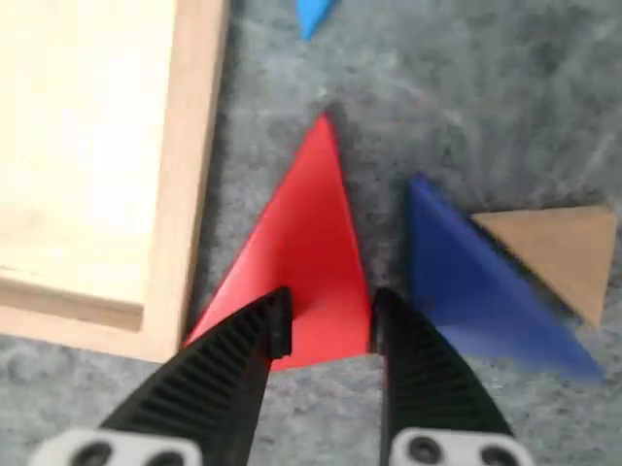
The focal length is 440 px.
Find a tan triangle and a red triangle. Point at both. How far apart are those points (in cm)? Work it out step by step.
Tan triangle: pixel (560, 248), depth ≈ 11.3 cm
Red triangle: pixel (306, 244), depth ≈ 11.6 cm
Offset across the image ≈ 6.5 cm
Depth offset = 11.6 - 11.3 = 0.3 cm
Distance = √(offset across the image² + depth offset²) = √(6.5² + 0.3²) = 6.5 cm
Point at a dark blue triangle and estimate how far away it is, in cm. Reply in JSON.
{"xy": [476, 290], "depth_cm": 10.4}
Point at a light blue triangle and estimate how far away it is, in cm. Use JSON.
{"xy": [313, 15], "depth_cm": 9.3}
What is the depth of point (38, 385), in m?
0.143
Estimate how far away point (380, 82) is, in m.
0.106
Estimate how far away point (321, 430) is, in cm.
14.7
